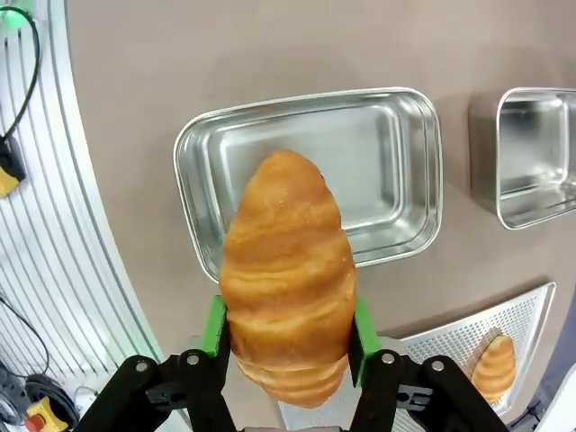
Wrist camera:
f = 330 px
4 centimeters of clearance, enough for the bread? No
